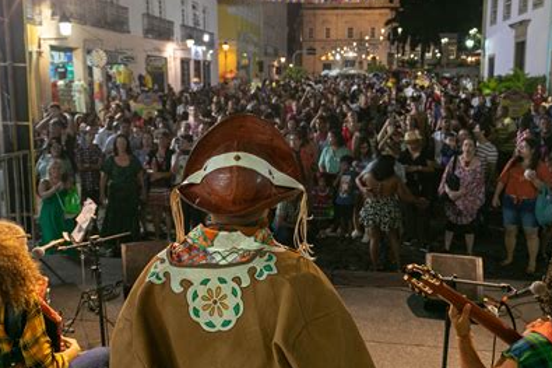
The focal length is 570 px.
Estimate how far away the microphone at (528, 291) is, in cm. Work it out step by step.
Edges: (504, 295), (545, 293)
Physical size parallel to the image plane ≈ 17.0 cm
Size in pixels = √((545 - 504)² + (295 - 293)²) = 41 px
Distance from the camera = focal length · physical size / size in pixels = 570 · 17.0 / 41 = 236.3 cm
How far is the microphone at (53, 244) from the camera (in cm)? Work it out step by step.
Edges: (32, 255), (68, 234)
Physical size parallel to the image plane ≈ 25.7 cm
Size in pixels = √((68 - 32)² + (255 - 234)²) = 42 px
Distance from the camera = focal length · physical size / size in pixels = 570 · 25.7 / 42 = 348.8 cm
